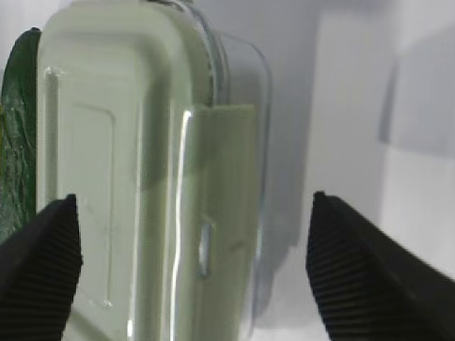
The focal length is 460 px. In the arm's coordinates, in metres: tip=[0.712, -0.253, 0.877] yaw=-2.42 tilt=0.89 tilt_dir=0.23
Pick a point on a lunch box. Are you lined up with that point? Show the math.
Lunch box: at (148, 178)
Spot straight below the gripper: (321, 195)
Gap right in the picture ≈ -0.022 m
Gap up in the picture ≈ 0.011 m
Picture right, in the arm's axes = (cos(yaw), sin(yaw)) = (cos(-2.42), sin(-2.42)) = (-0.751, -0.661)
Picture up, in the arm's axes = (-sin(yaw), cos(yaw)) = (0.661, -0.751)
Move = gap right · picture right + gap up · picture up = -0.022 · (-0.751, -0.661) + 0.011 · (0.661, -0.751) = (0.024, 0.006) m
New position = tip + move = (0.712, -0.253) + (0.024, 0.006) = (0.736, -0.247) m
Length of the move = √(0.024² + 0.006²) = 0.025 m
Lined up (within 0.02 m)? 0.025 ≥ 0.02, so no
